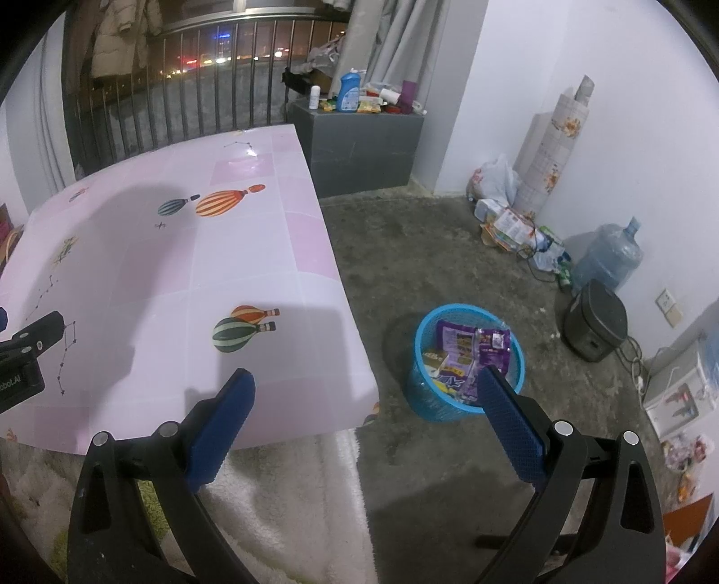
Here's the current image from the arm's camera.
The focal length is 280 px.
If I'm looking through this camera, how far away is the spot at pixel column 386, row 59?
40.2 inches
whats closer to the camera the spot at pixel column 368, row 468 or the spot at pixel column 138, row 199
The spot at pixel column 138, row 199
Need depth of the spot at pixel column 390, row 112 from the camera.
39.2 inches
